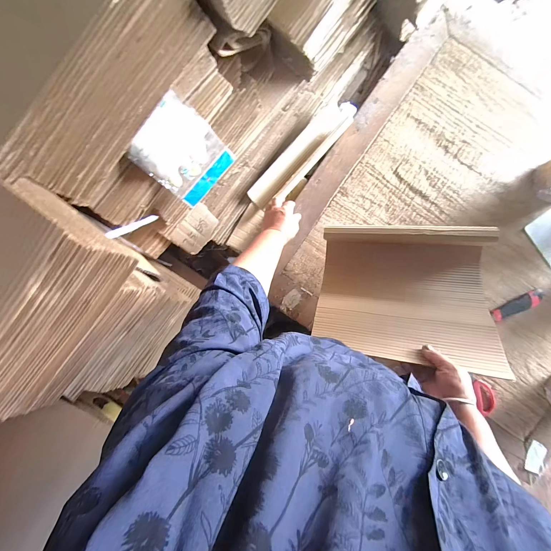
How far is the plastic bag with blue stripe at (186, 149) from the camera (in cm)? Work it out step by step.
Opposite edges: (144, 120), (217, 181)
Physical span ≈ 17.9 cm
Apparent span = sqrt((217 - 144)^2 + (181 - 120)^2) = 95 px
Focal length ≈ 250 px
Depth = focal length * physical span / apparent span = 250 * 17.9 / 95 = 47.1 cm
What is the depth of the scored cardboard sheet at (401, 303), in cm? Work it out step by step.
Opposite edges: (311, 329), (497, 329)
Physical span ≈ 39.9 cm
Apparent span = 497 - 311 = 186 px
Depth = focal length * physical span / apparent span = 250 * 39.9 / 186 = 53.6 cm
